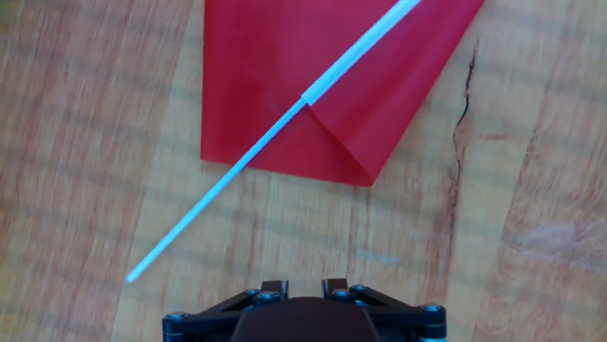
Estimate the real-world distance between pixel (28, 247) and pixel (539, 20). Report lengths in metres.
roughly 0.428 m
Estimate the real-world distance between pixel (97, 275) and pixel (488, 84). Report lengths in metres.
roughly 0.336 m
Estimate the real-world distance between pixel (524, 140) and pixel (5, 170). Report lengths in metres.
roughly 0.401 m
